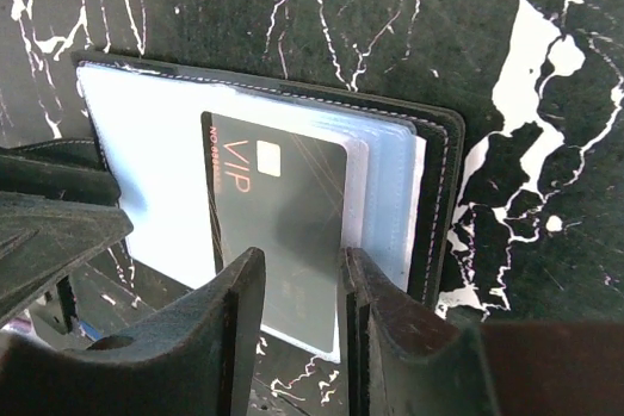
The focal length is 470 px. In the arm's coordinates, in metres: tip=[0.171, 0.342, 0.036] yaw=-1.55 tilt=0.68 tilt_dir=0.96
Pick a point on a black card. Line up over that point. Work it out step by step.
Black card: pixel (275, 180)
Spot straight below the gripper: (318, 240)
Gap right in the image ≈ -0.018 m
Gap up in the image ≈ 0.017 m
Image right, in the arm's axes = (cos(yaw), sin(yaw)) = (cos(-1.55), sin(-1.55)) = (0.021, -1.000)
Image up, in the arm's axes = (-sin(yaw), cos(yaw)) = (1.000, 0.021)
Move = gap right · image right + gap up · image up = -0.018 · (0.021, -1.000) + 0.017 · (1.000, 0.021) = (0.017, 0.018) m
Target = tip + move = (0.171, 0.342) + (0.017, 0.018) = (0.188, 0.360) m
Length of the move = √(0.017² + 0.018²) = 0.025 m
Lined up before the move (within 0.02 m)? 0.025 ≥ 0.02, so no
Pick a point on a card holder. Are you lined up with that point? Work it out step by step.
Card holder: pixel (439, 126)
Spot straight below the gripper: (318, 240)
Gap right in the image ≈ 0.033 m
Gap up in the image ≈ 0.044 m
Image right, in the arm's axes = (cos(yaw), sin(yaw)) = (cos(-1.55), sin(-1.55)) = (0.021, -1.000)
Image up, in the arm's axes = (-sin(yaw), cos(yaw)) = (1.000, 0.021)
Move = gap right · image right + gap up · image up = 0.033 · (0.021, -1.000) + 0.044 · (1.000, 0.021) = (0.045, -0.032) m
Target = tip + move = (0.171, 0.342) + (0.045, -0.032) = (0.216, 0.310) m
Length of the move = √(0.045² + (-0.032)²) = 0.055 m
Lined up (within 0.02 m)? 0.055 ≥ 0.02, so no
